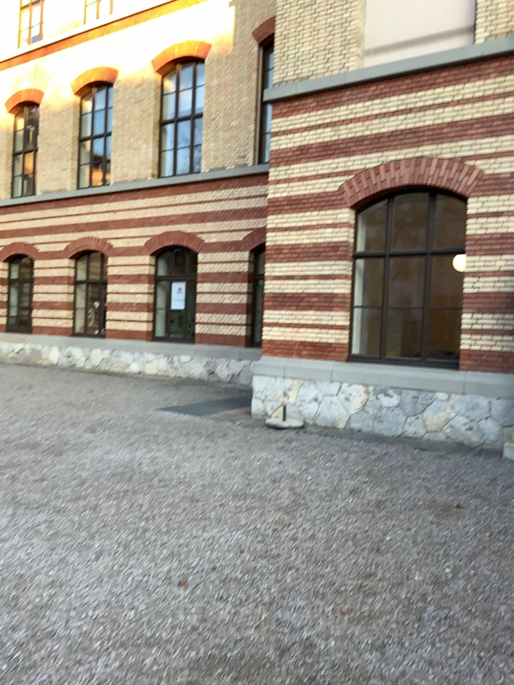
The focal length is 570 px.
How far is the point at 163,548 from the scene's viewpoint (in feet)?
12.6

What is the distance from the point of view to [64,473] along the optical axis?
16.0ft

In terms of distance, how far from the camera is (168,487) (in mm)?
4809

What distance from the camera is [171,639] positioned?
2832 millimetres

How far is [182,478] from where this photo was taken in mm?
4973

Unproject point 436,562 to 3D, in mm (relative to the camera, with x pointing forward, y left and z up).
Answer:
(3758, -1193, -1501)

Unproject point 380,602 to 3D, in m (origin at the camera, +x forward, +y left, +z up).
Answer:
(3.24, -0.71, -1.52)

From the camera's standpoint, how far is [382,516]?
4.43 meters

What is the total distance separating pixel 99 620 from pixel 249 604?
807 millimetres

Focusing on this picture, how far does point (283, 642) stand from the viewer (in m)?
2.84

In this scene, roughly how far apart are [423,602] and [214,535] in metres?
1.50

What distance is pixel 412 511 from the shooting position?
4.52 meters

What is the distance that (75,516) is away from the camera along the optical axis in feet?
13.8

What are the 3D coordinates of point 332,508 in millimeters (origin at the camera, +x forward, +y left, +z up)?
(4559, -610, -1392)
